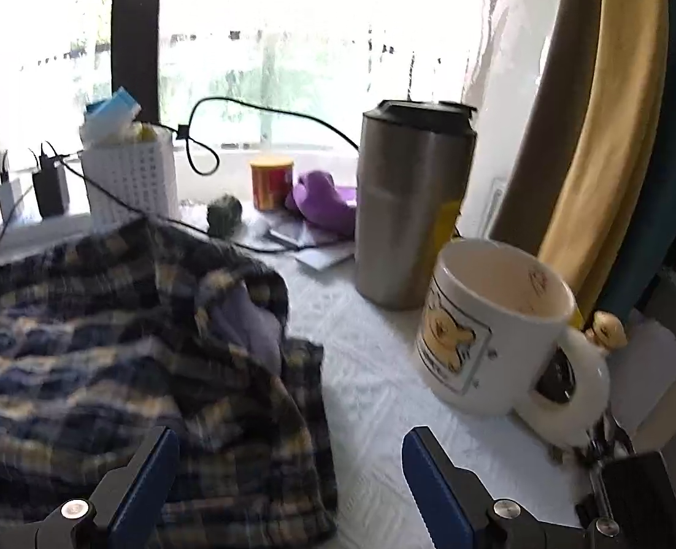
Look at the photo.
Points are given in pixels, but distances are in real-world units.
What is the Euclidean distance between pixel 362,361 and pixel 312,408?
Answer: ~7 cm
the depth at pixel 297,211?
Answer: ~46 cm
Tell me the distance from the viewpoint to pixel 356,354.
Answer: ~26 cm
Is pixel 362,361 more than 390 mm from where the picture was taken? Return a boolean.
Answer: false
